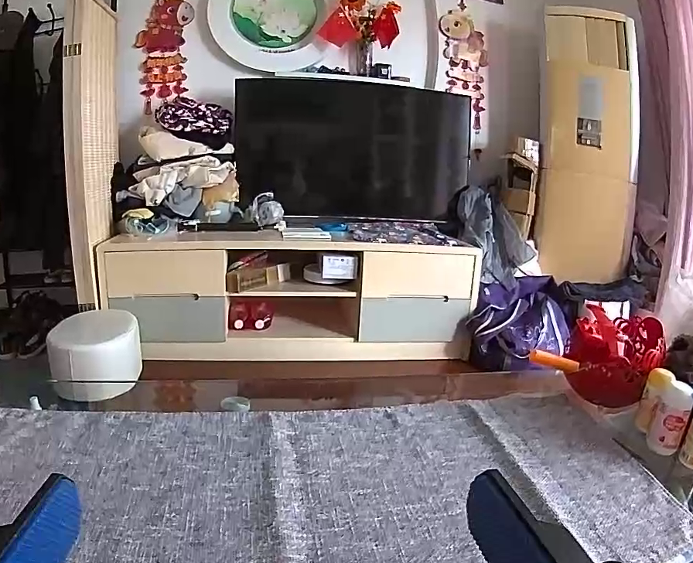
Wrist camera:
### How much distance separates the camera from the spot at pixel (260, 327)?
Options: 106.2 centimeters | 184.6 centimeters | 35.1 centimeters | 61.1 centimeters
184.6 centimeters

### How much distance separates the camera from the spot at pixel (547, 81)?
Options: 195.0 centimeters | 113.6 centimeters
195.0 centimeters

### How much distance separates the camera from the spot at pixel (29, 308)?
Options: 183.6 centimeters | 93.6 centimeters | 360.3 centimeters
183.6 centimeters

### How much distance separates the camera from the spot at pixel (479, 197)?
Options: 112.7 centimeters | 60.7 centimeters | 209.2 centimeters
209.2 centimeters

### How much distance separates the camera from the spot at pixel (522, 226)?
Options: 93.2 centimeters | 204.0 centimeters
204.0 centimeters

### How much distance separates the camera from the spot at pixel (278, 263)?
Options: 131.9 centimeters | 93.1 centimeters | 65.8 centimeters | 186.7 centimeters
186.7 centimeters

